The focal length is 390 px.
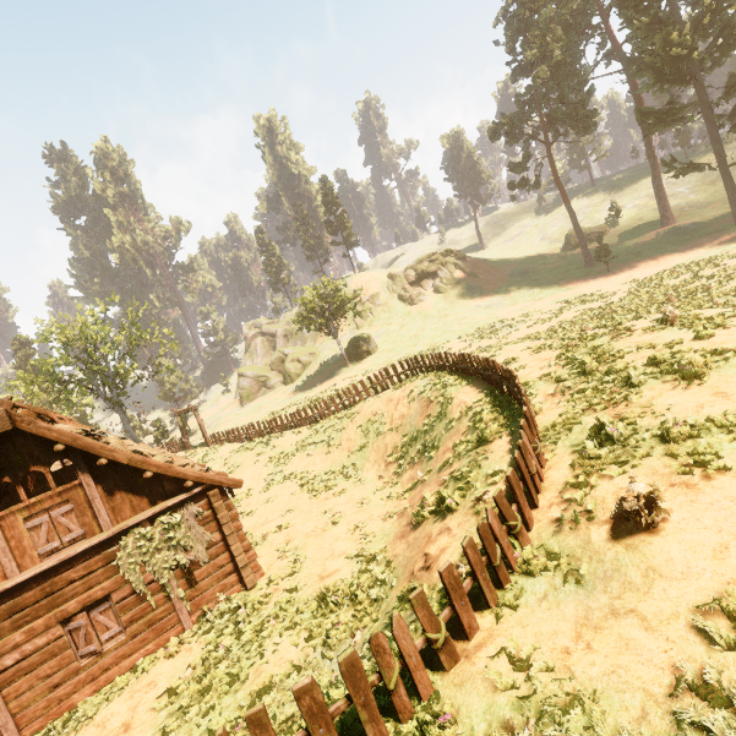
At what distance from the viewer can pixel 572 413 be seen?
1053cm

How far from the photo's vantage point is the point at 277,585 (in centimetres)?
1236

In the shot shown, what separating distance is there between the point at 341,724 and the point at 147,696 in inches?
278

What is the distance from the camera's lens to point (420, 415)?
18.0 metres

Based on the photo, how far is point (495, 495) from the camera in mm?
7057

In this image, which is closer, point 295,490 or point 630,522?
point 630,522

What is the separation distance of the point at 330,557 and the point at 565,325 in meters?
22.2

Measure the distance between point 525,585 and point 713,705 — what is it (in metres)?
2.67

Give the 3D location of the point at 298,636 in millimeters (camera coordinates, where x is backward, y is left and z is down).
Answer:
(-9836, 1703, 6579)

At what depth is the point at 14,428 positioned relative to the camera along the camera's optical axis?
10068 millimetres

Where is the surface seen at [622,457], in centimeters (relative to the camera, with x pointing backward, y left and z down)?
(-782, -513, 179)

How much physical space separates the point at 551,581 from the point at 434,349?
3207 cm

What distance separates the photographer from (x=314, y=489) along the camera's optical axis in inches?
772

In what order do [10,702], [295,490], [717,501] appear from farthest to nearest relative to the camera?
1. [295,490]
2. [10,702]
3. [717,501]

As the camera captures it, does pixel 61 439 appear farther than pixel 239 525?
No

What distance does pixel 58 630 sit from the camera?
10411 mm

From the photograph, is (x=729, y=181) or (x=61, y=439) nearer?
(x=61, y=439)

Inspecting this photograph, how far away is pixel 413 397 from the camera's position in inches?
761

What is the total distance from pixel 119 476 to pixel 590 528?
12222mm

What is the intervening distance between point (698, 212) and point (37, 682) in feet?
211

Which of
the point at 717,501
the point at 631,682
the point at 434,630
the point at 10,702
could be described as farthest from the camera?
the point at 10,702

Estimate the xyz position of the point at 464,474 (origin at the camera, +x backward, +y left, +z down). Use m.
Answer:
(-11.29, -2.80, 3.05)

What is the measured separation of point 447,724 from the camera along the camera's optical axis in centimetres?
494
